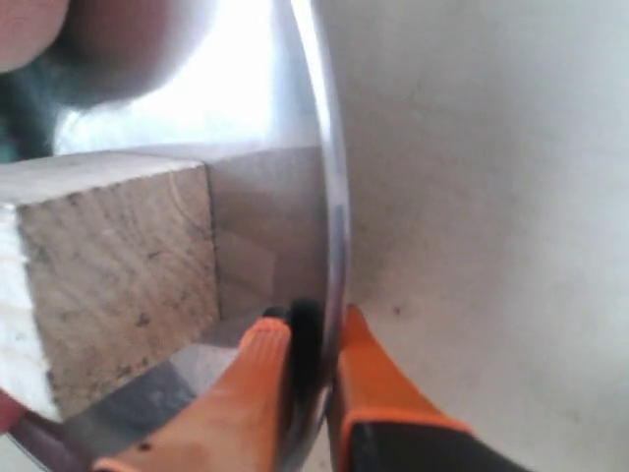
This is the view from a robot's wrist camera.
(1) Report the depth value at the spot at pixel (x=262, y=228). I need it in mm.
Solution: 121mm
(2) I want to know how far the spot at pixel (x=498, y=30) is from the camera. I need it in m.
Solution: 0.112m
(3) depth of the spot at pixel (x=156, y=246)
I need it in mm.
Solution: 116mm
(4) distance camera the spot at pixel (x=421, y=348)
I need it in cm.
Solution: 13.5cm
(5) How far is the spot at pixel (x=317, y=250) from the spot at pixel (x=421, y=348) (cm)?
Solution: 4.7cm
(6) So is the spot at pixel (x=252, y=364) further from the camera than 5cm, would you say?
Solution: yes
